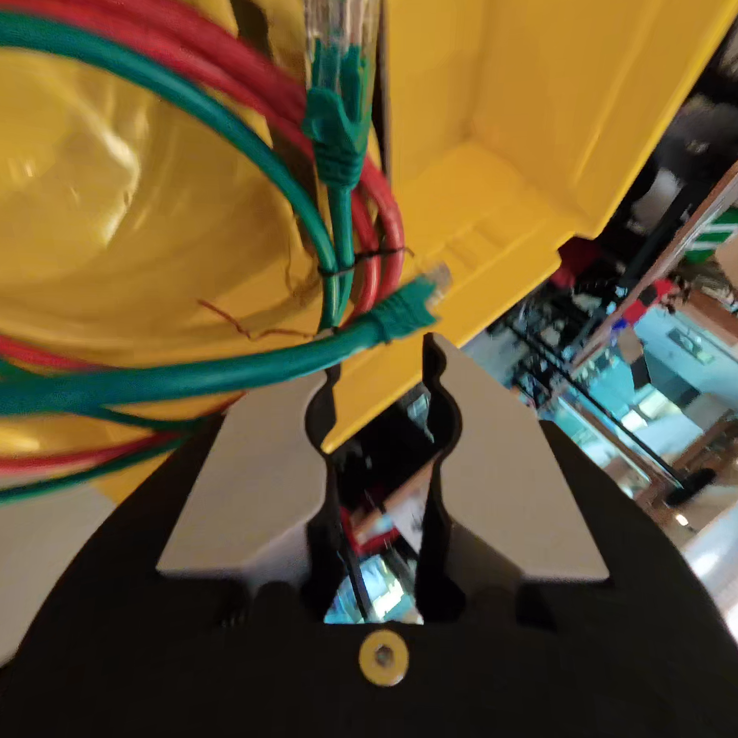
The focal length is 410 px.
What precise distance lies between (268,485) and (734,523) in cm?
453.8

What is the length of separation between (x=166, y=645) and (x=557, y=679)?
49 mm

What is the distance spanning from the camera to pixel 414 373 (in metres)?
0.209

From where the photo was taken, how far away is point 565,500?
7.3 cm

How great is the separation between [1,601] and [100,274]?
0.944 ft

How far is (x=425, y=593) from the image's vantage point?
0.763 meters

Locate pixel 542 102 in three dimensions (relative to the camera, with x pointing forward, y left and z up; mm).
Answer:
(208, -89, 134)

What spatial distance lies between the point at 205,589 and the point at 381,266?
4.13 inches

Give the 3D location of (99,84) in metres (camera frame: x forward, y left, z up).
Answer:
(0.131, 0.083, 0.087)

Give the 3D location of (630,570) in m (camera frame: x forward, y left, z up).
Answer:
(0.062, -0.041, -0.031)

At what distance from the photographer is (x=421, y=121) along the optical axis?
0.229m

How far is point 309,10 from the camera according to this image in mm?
68

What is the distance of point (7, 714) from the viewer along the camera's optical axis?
0.048m

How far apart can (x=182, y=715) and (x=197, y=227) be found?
18.2 cm

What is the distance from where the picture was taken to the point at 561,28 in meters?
0.181

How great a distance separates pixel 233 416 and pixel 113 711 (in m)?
0.056

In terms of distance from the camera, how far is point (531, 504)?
2.86 inches

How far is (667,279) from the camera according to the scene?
2579 mm
